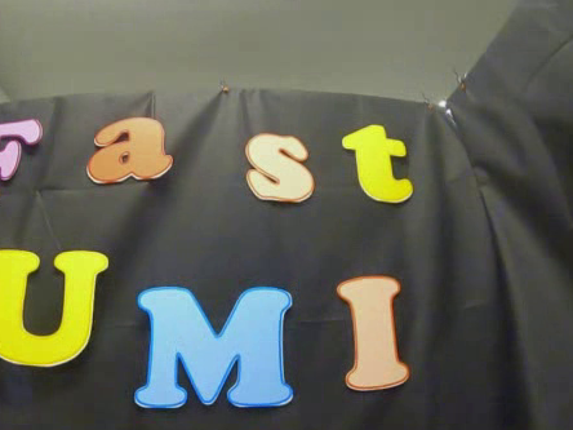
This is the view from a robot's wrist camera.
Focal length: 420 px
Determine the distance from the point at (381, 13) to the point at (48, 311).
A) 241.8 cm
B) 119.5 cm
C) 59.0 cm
A)
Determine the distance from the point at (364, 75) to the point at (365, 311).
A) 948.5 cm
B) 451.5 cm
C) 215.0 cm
C)
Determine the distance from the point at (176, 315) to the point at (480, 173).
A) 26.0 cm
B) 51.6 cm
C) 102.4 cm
C)
